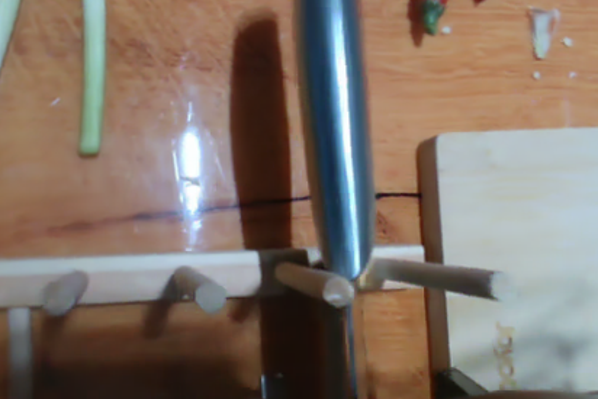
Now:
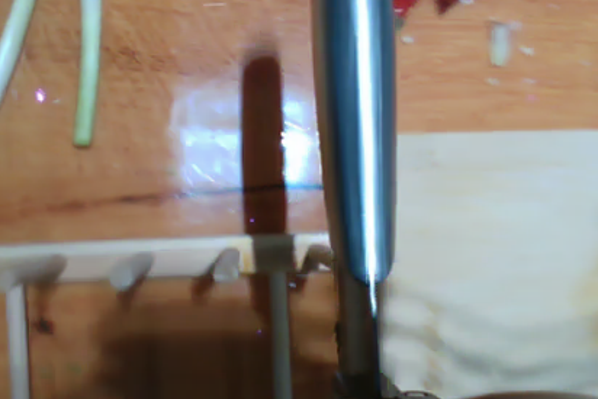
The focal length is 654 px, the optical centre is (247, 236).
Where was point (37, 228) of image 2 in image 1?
[34, 255]
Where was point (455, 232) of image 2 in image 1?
[514, 239]
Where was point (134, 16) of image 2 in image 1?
[143, 4]
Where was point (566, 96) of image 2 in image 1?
out of view
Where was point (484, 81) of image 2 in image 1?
[527, 75]
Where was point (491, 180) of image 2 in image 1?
[548, 180]
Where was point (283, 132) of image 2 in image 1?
hidden
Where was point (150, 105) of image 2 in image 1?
[165, 105]
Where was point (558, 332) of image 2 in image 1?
out of view
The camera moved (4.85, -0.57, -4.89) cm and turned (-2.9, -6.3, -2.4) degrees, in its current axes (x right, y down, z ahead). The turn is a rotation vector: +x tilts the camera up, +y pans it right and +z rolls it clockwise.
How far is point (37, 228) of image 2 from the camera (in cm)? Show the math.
In image 1: (34, 255)
Lens distortion: small
With the camera's turn undone = (34, 255) rotated by (2.9, 6.3, 2.4) degrees = (111, 215)
Parallax in x = 111 - 37 = 74 px
Pixels from centre = 111 - 247 = -136 px
Depth = (focal length * move right - pixels from centre * move ahead) / parallax = (654 * 4.85 - (-136) * (-4.89)) / 74 = (3171.9 - 665.04) / 74 = 2506.86 / 74 = 33.9 cm
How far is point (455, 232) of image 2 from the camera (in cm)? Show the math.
In image 1: (514, 239)
Lens distortion: small
With the camera's turn undone = (514, 239) rotated by (2.9, 6.3, 2.4) degrees = (603, 218)
Parallax in x = 603 - 455 = 148 px
Pixels from centre = 603 - 247 = 356 px
Depth = (focal length * move right - pixels from centre * move ahead) / parallax = (654 * 4.85 - 356 * (-4.89)) / 148 = (3171.9 - (-1740.84)) / 148 = 4912.74 / 148 = 33.2 cm
